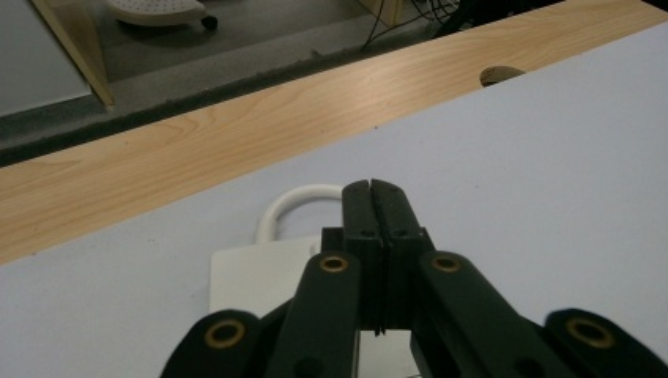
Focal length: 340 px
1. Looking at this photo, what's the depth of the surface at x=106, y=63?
134.1 centimeters
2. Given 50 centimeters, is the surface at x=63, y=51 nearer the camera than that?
no
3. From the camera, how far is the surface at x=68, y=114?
114.7 centimeters
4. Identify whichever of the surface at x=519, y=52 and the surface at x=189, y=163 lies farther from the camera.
the surface at x=519, y=52
